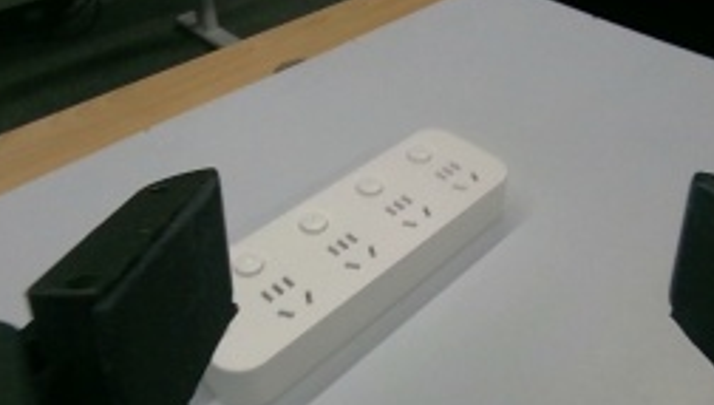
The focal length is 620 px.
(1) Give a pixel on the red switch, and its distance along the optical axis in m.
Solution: I can't see the red switch here.
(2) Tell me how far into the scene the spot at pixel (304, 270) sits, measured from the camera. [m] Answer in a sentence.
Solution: The range from the camera to the spot at pixel (304, 270) is 0.31 m.
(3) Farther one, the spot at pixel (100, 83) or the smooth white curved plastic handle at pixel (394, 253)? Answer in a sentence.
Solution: I can't find the smooth white curved plastic handle in this picture.
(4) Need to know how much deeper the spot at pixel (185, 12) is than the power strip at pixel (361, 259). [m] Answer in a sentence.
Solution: Along the optical axis, the spot at pixel (185, 12) is offset behind the power strip at pixel (361, 259) by 1.93 m.
